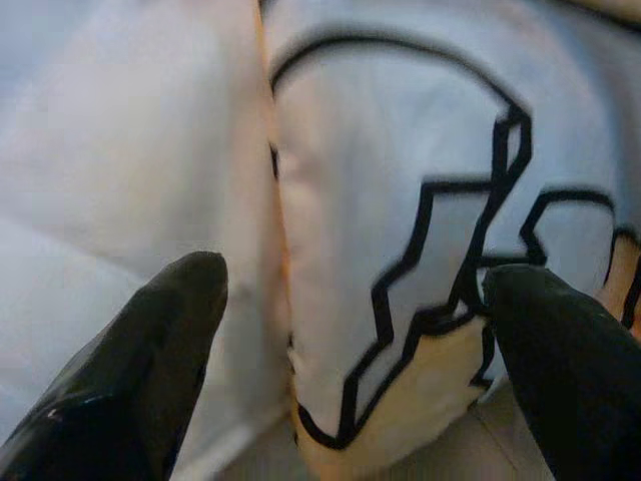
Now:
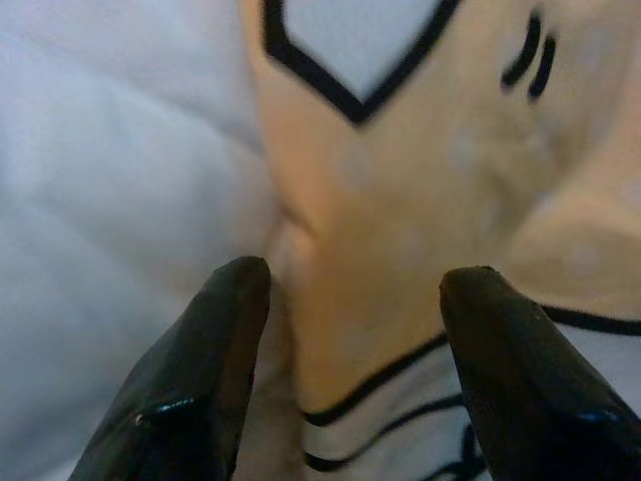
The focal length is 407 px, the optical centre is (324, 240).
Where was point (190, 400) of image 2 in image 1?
on the gripper
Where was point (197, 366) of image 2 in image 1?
on the gripper
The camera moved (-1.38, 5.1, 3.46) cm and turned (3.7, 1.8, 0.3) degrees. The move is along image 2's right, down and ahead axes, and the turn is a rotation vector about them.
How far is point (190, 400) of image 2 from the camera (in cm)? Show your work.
Same point in image 1: it moves with the camera, so can't triangulate
Estimated depth ≈ 5.9 cm
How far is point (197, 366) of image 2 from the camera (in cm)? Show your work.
Same point in image 1: it moves with the camera, so can't triangulate
Estimated depth ≈ 6.3 cm
